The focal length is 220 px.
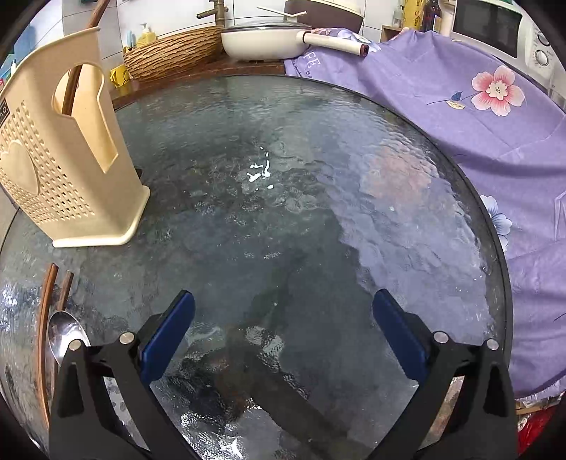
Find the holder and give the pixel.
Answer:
(67, 166)

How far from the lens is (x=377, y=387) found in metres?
0.086

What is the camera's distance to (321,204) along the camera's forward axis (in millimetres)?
163

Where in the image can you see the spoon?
(65, 334)

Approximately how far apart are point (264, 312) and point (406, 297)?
0.293 feet

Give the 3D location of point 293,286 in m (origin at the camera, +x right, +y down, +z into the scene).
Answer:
(0.006, 0.034, 0.125)

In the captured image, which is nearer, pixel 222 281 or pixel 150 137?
pixel 222 281

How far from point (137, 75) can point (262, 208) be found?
76.2cm

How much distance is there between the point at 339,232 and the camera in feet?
0.484

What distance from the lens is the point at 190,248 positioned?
0.140 m

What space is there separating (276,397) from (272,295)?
5.9cm

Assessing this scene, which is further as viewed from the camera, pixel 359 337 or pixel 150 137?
pixel 150 137

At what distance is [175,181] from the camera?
0.182 meters

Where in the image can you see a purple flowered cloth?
[477,106]

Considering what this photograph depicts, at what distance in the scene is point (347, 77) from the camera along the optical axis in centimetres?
45.9

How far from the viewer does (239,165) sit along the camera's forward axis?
0.193m

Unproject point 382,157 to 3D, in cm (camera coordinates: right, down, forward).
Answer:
(10.5, -7.5, 20.5)

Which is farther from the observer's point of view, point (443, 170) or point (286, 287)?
point (443, 170)

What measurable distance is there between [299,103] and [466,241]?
0.284 meters

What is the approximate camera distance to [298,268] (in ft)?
0.432
